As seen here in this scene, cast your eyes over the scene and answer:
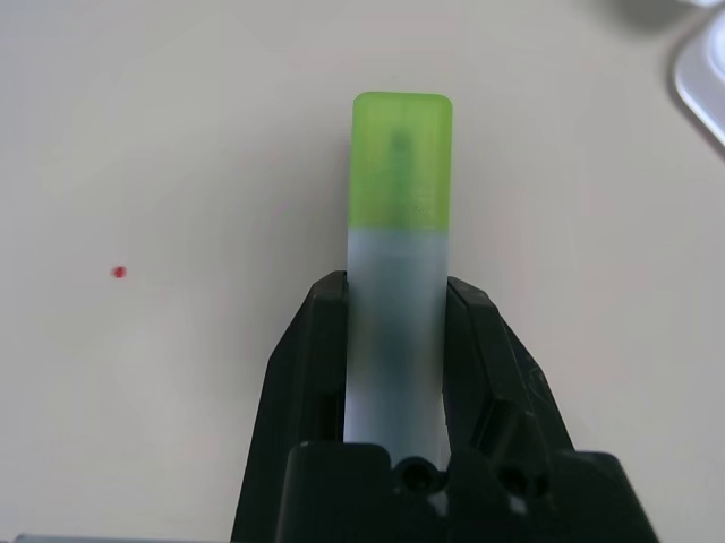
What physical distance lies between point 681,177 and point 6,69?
237 mm

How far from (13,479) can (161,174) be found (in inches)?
4.29

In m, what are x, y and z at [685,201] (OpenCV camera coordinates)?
(0.100, -0.022, 0.137)

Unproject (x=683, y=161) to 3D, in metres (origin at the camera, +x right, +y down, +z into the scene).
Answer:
(0.101, -0.035, 0.139)

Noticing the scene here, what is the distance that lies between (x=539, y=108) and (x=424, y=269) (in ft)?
0.258

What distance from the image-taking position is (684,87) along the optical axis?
0.141 m

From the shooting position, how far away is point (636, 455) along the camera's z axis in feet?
0.423

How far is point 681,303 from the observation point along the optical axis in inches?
5.25

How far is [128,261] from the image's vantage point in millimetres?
152

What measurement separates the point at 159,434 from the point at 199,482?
2.0 centimetres

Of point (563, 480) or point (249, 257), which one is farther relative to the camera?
point (249, 257)

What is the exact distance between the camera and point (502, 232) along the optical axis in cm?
14.2

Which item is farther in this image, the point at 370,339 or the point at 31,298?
the point at 31,298

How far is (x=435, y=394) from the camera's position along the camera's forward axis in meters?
0.111

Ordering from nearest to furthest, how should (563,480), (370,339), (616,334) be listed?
(563,480)
(370,339)
(616,334)

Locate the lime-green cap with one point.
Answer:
(398, 158)

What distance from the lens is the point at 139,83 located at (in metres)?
0.160

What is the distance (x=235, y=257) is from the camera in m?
0.149
